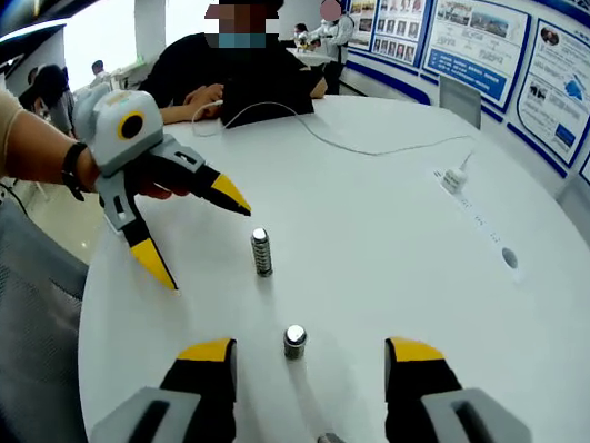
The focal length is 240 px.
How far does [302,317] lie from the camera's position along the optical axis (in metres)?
0.200

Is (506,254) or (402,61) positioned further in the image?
(402,61)

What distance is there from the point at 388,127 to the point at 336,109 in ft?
0.502

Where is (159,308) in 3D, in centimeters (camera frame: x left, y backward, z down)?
(13.7, -19.5, 8.5)

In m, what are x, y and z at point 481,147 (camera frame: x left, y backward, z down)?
(-0.594, -0.552, -0.248)

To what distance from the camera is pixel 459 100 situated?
104.1cm

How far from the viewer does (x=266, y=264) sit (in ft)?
0.716

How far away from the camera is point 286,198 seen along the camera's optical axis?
31.3 cm

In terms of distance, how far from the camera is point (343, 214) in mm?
297

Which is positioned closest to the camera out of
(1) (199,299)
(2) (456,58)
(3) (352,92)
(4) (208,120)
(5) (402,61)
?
(1) (199,299)

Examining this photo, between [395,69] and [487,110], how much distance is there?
146.6 cm

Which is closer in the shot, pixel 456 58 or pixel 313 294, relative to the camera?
pixel 313 294

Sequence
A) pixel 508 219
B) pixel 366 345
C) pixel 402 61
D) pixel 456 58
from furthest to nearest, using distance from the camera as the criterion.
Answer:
pixel 402 61 → pixel 456 58 → pixel 508 219 → pixel 366 345

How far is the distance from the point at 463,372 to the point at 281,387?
176 millimetres

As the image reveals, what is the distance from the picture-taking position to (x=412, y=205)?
0.316 meters

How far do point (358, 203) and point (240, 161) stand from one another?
20.3cm

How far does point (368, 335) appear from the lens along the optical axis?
18.7cm

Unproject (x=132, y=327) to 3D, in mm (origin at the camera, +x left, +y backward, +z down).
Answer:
(165, -176, 103)

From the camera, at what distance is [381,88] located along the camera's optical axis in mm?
2763

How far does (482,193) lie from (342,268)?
36.9 centimetres

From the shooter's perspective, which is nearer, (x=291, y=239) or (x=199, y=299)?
(x=199, y=299)

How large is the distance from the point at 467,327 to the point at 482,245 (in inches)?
5.88

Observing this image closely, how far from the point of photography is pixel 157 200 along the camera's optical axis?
30.6cm
